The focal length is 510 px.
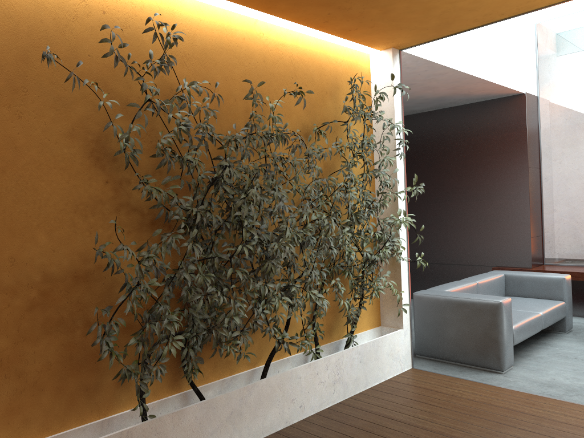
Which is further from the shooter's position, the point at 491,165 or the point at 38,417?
the point at 491,165

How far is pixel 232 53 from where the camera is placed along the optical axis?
11.9 ft

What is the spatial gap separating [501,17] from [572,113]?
3.64 metres

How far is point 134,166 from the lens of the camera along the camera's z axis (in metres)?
3.08

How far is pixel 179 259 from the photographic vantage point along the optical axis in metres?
3.29

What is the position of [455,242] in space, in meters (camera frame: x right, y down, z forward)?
(2.49, 0.35, 7.70)

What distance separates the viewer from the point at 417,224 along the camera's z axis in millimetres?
8159

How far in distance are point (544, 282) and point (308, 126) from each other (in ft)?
11.8

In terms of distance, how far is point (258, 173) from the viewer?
339 centimetres

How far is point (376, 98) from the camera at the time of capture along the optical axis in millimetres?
4369

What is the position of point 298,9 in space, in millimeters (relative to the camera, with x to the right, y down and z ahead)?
(48, -1517, 3670)

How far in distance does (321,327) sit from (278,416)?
3.01ft

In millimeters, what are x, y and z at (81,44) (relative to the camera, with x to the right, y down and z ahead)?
(-1192, -988, 2869)

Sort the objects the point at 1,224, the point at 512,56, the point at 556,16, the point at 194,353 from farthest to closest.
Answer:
the point at 512,56, the point at 556,16, the point at 194,353, the point at 1,224

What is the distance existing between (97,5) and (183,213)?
1.33m

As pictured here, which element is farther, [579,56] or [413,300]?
[579,56]

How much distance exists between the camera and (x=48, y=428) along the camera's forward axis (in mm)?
2702

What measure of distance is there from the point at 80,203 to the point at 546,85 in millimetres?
6669

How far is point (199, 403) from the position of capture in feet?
10.1

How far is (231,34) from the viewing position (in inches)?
143

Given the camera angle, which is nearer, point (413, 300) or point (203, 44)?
point (203, 44)

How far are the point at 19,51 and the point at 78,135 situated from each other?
51cm

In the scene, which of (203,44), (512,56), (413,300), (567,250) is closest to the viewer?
(203,44)
